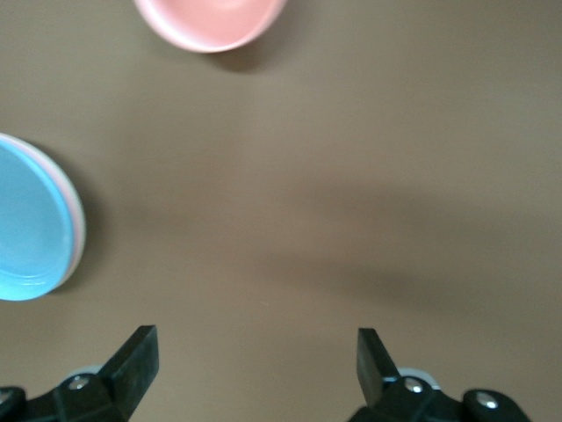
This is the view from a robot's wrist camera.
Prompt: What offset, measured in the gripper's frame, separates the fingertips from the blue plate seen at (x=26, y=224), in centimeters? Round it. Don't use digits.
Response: twenty-eight centimetres left, two centimetres up, twenty-three centimetres forward

